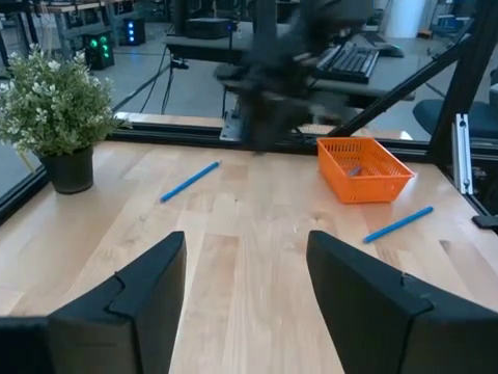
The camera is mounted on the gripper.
Query: Are my finger tips less than 20cm off from the potted plant? Yes or no?
Result: no
